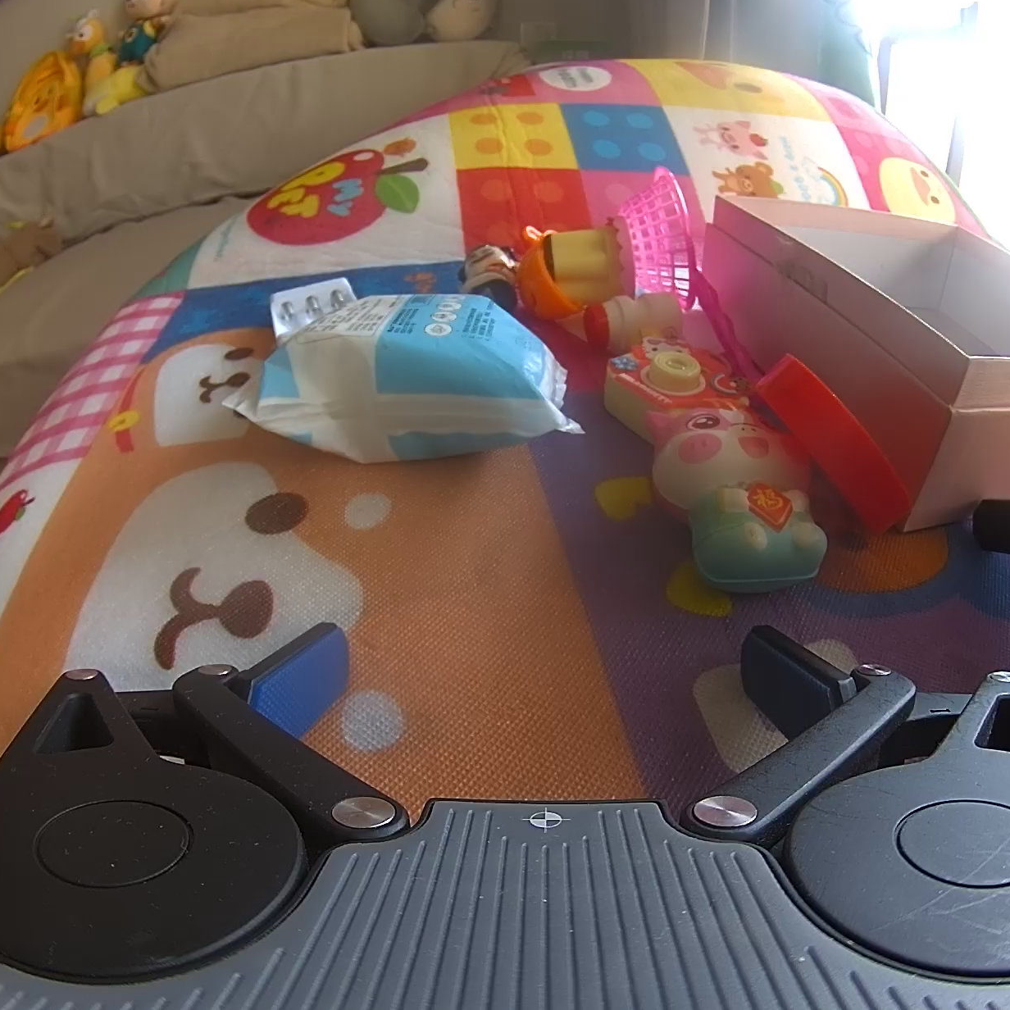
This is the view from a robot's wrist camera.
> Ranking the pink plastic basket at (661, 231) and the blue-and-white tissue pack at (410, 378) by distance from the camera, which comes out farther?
That's the pink plastic basket.
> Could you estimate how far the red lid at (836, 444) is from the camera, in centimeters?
Its depth is about 17.2 cm.
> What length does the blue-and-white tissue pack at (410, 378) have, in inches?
Roughly 4.2 in.
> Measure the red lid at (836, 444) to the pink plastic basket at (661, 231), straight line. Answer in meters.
About 0.169 m.
